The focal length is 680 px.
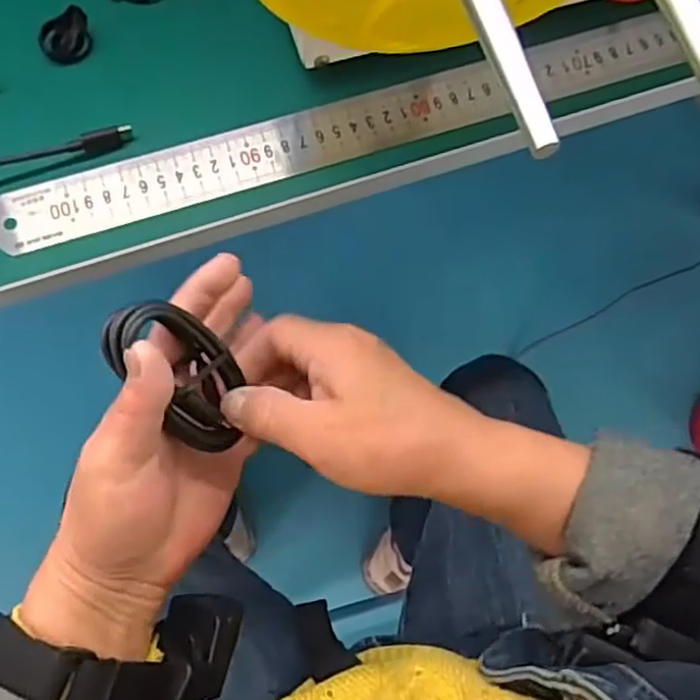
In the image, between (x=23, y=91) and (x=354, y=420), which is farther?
(x=23, y=91)

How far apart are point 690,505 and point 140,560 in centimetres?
21.9

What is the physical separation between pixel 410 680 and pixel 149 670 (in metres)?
0.111

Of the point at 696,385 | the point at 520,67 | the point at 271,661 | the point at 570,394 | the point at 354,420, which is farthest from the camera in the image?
the point at 570,394

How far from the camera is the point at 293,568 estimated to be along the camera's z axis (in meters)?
1.026

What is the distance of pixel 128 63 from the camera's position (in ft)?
1.324

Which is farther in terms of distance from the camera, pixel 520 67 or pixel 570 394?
pixel 570 394

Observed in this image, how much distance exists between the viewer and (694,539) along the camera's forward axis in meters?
0.263

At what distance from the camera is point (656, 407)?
52.34 inches

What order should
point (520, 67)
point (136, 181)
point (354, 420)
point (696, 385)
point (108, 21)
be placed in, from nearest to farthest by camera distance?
point (520, 67) < point (354, 420) < point (136, 181) < point (108, 21) < point (696, 385)

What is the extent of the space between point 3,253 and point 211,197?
111 mm

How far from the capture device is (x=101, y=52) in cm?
40.3

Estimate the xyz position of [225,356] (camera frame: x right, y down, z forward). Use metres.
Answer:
(-0.052, 0.003, 0.287)

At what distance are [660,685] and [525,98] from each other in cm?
20.3

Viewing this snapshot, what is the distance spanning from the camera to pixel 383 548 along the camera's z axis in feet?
3.185

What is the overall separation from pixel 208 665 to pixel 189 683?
0.015 metres

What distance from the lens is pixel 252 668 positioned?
1.525ft

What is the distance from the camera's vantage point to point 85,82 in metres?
0.397

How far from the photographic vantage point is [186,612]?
0.318m

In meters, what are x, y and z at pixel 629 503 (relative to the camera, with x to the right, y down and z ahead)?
(0.108, 0.060, 0.265)

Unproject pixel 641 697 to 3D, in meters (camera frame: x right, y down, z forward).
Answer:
(0.103, 0.122, 0.241)

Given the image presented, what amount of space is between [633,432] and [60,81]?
1254mm

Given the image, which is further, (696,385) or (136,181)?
(696,385)
